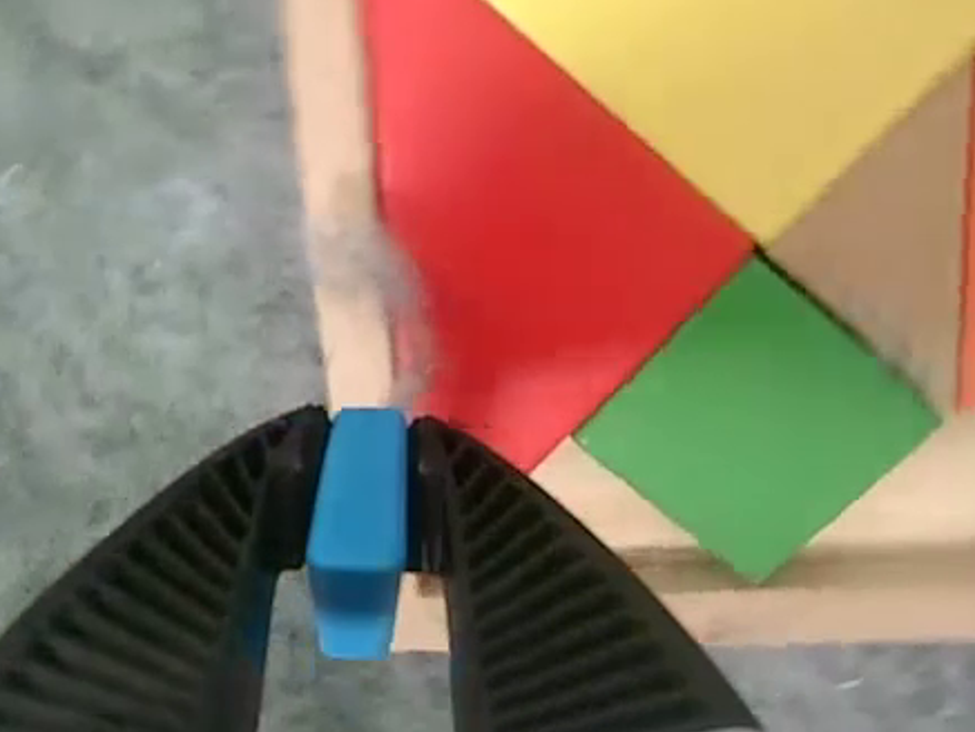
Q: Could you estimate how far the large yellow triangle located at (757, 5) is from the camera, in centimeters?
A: approximately 12.4 cm
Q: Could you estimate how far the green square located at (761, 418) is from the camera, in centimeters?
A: approximately 13.8 cm
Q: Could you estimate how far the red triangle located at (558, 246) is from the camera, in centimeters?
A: approximately 13.4 cm
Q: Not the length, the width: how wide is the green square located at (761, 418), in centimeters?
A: approximately 3.6 cm
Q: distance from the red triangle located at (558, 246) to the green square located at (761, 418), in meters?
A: approximately 0.037 m
